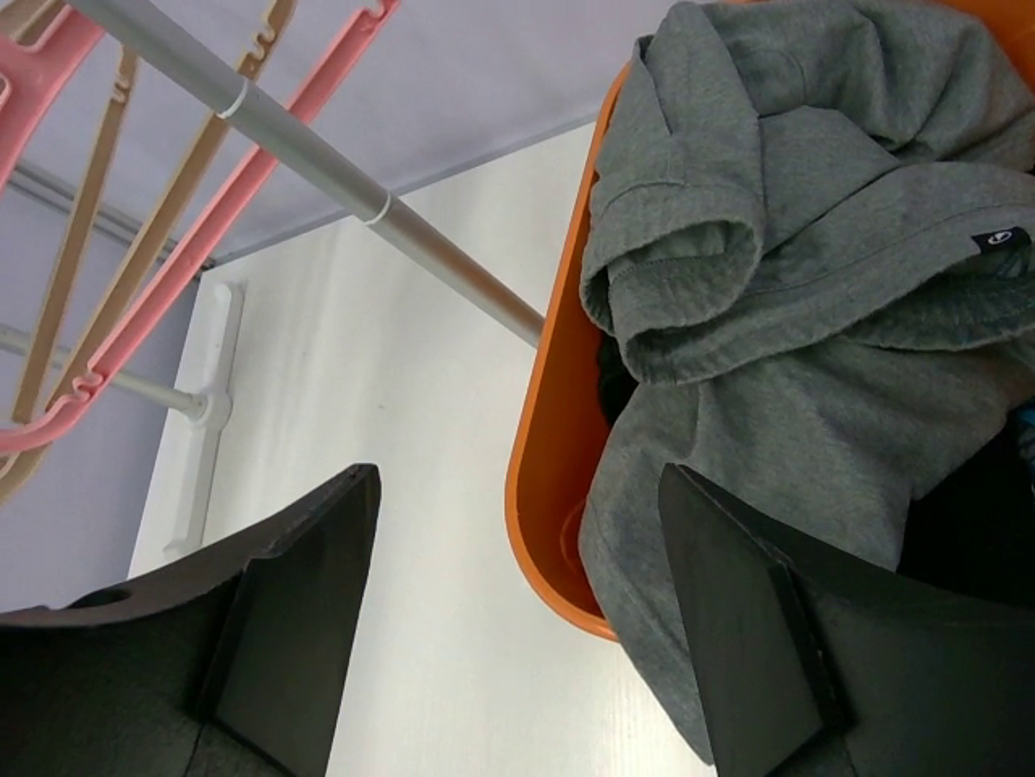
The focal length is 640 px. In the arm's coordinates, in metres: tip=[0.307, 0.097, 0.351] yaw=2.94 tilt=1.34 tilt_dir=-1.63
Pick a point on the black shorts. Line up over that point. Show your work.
Black shorts: at (971, 525)
Spot straight below the gripper: (783, 607)
Error right in the image ≈ 0.103 m
Error up in the image ≈ 0.015 m
Image right, in the arm's axes = (cos(yaw), sin(yaw)) = (cos(2.94), sin(2.94)) = (-0.980, 0.200)
Image up, in the arm's axes = (-sin(yaw), cos(yaw)) = (-0.200, -0.980)
Move = error right · image right + error up · image up = 0.103 · (-0.980, 0.200) + 0.015 · (-0.200, -0.980) = (-0.104, 0.006) m
New position = tip + move = (0.307, 0.097) + (-0.104, 0.006) = (0.203, 0.103) m
Length of the move = √((-0.104)² + 0.006²) = 0.104 m
Lined up to begin with (within 0.02 m)? 0.104 ≥ 0.02, so no
